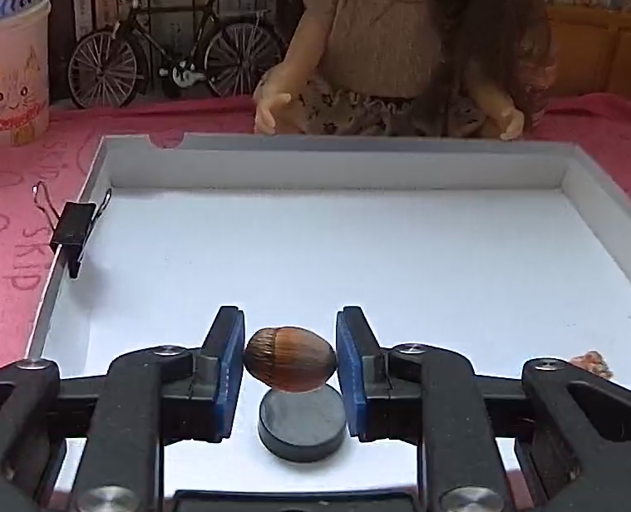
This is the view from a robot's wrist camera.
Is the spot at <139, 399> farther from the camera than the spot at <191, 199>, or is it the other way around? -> The spot at <191, 199>
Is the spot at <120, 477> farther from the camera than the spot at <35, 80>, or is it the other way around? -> The spot at <35, 80>
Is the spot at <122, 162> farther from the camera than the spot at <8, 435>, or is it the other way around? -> The spot at <122, 162>
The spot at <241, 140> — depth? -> About 35.4 centimetres
